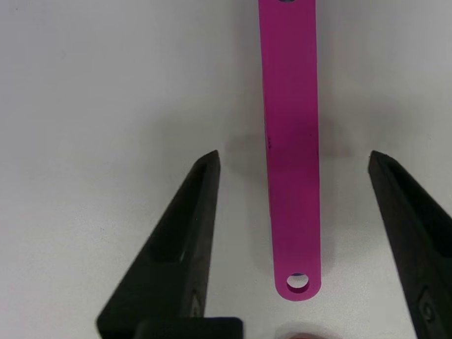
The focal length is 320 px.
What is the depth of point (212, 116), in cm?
13.2
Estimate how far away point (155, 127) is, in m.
0.132
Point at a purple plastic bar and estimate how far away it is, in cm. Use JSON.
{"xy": [287, 16], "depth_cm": 10.5}
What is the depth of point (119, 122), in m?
0.132
